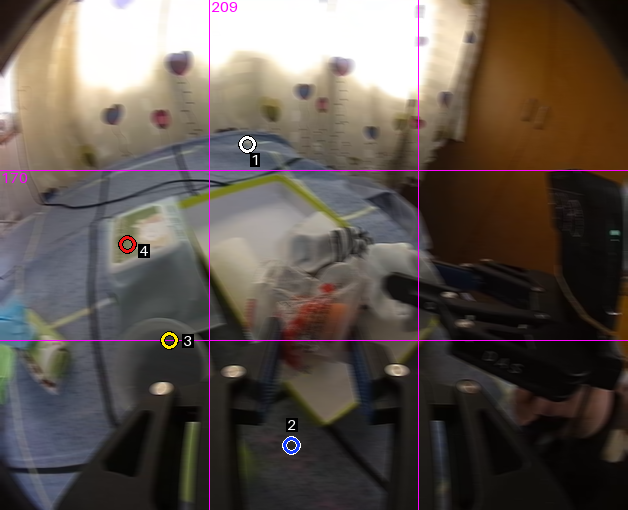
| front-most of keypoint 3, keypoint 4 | keypoint 3 |
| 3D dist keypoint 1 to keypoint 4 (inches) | 14.7 |
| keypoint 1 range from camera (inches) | 18.0 |
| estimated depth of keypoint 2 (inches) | 5.5 |
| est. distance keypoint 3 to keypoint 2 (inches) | 4.6 |
